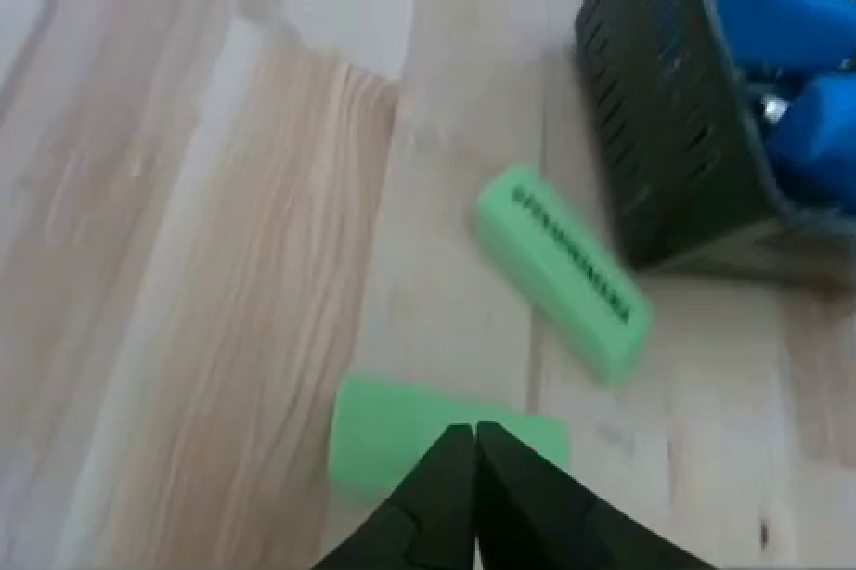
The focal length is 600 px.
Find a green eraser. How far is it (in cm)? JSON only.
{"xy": [537, 240], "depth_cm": 14.8}
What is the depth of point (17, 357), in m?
0.104
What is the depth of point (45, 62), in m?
0.121
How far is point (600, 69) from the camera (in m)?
0.173
